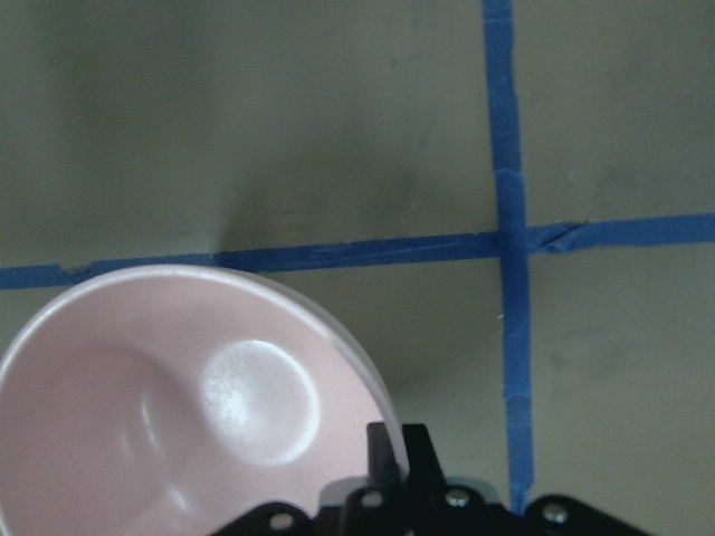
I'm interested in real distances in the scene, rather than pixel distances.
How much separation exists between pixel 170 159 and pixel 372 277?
0.09 meters

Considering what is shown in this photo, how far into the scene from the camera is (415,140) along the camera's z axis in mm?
184

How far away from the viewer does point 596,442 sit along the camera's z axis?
0.656 ft

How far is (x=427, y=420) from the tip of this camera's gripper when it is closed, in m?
0.05

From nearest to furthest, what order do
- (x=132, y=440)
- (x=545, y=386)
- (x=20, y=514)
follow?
1. (x=20, y=514)
2. (x=132, y=440)
3. (x=545, y=386)

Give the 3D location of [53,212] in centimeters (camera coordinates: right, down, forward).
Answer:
(-12.8, -2.4, 21.6)

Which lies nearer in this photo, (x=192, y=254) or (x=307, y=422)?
(x=307, y=422)

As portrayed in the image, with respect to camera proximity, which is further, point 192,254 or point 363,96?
point 192,254

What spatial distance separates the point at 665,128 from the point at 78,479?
218 mm

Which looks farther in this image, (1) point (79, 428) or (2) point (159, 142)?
(2) point (159, 142)

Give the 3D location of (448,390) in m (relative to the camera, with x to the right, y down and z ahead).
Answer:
(0.035, 0.048, 0.205)

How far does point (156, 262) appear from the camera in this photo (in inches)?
8.43

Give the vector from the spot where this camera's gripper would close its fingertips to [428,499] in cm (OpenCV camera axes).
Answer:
(0.3, -0.7, -4.6)

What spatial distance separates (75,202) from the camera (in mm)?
213

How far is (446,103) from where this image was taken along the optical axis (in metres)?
0.18

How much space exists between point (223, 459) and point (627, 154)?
17.7cm

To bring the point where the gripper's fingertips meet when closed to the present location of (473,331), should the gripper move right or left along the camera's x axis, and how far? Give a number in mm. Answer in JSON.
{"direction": "right", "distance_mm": 31}

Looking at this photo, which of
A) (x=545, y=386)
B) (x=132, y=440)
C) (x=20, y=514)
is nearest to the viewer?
(x=20, y=514)

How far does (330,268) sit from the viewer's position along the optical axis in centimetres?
20.1

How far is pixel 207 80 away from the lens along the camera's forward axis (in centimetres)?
19.2

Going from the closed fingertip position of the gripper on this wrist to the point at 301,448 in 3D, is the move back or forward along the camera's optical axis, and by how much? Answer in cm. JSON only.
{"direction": "forward", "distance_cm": 2.7}

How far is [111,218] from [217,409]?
9.0cm

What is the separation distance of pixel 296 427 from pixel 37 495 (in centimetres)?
8.0

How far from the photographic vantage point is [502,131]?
17.9cm

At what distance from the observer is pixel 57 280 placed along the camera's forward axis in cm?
22.4

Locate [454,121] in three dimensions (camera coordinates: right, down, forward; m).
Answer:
(0.033, -0.052, 0.181)

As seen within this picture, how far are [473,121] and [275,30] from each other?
0.252 ft
